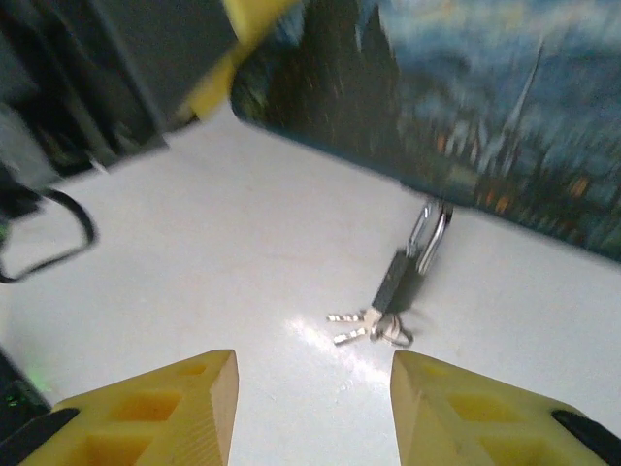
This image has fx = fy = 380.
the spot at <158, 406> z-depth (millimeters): 73
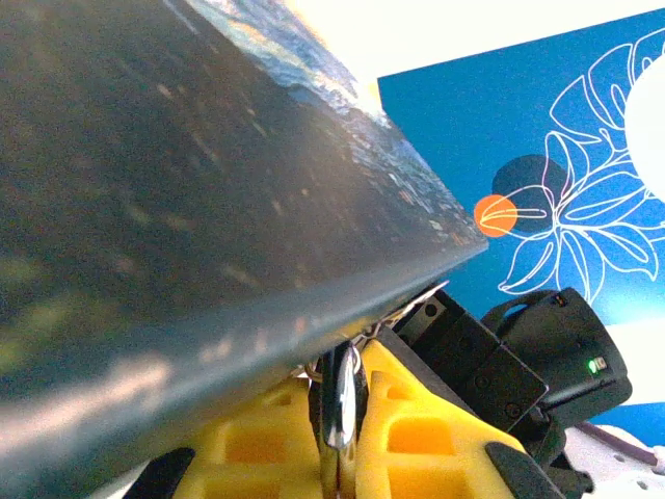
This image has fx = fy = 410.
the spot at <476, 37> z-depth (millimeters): 564
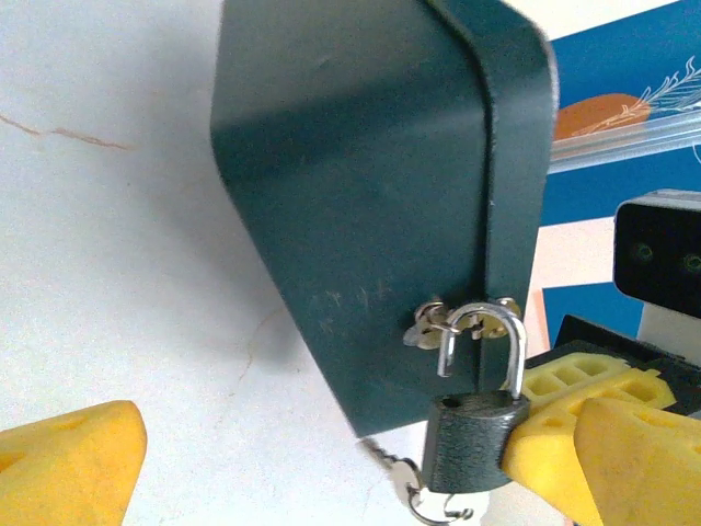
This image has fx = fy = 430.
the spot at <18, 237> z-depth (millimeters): 121
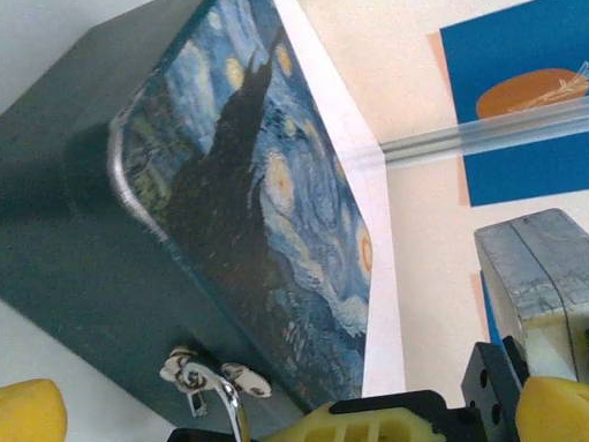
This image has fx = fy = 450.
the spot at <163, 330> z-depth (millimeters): 127
